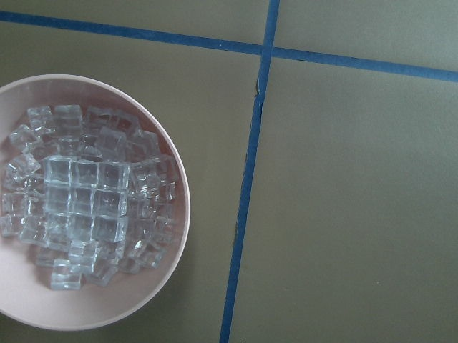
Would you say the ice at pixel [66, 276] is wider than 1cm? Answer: Yep.
